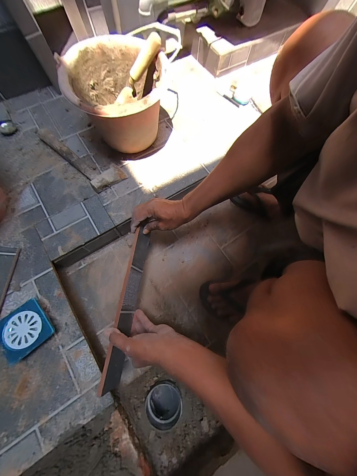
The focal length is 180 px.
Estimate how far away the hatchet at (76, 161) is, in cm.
59.3
